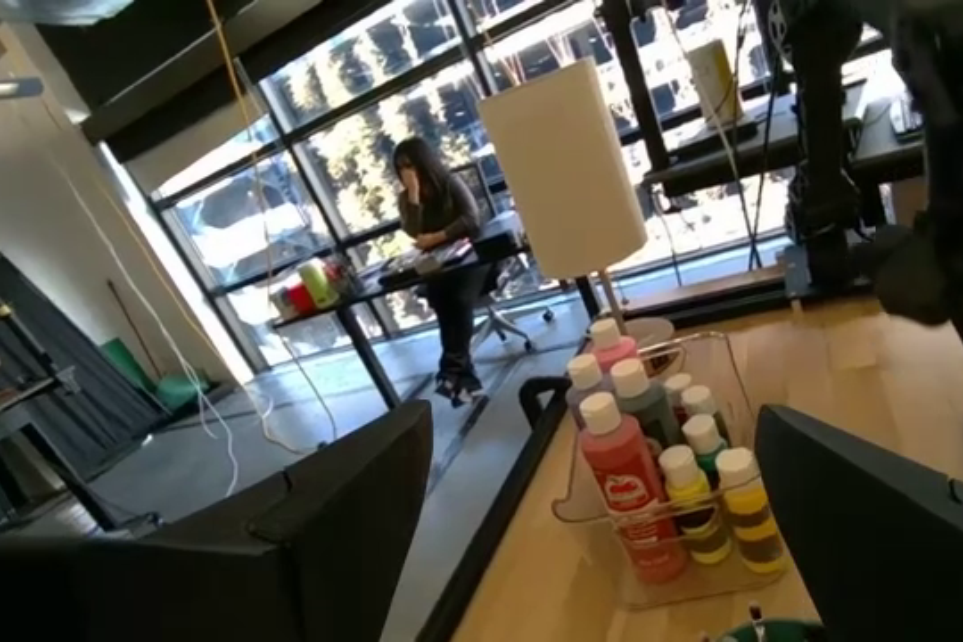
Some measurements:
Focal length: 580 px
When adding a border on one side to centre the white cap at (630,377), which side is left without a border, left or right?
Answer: left
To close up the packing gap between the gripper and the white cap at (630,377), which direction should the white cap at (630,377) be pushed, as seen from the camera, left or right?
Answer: left
